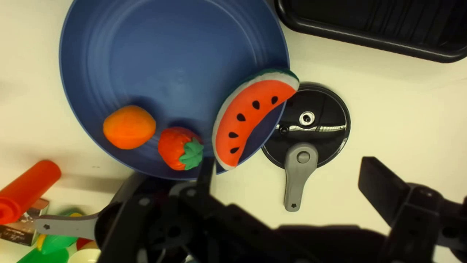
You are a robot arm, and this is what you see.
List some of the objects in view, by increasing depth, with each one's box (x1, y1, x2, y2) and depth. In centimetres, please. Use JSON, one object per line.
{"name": "watermelon slice toy", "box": [212, 69, 300, 170], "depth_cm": 28.6}
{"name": "red bottle", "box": [0, 160, 61, 225], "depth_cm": 29.5}
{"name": "orange fruit toy", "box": [103, 105, 156, 149], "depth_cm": 30.5}
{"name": "orange fruit toy", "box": [158, 127, 204, 171], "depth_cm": 31.0}
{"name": "black plastic tray", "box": [275, 0, 467, 63], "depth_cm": 31.4}
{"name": "blue plate", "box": [60, 0, 289, 180], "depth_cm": 32.4}
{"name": "green plastic toy", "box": [40, 209, 83, 255], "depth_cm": 36.9}
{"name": "brown box", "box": [0, 199, 49, 246], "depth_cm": 38.6}

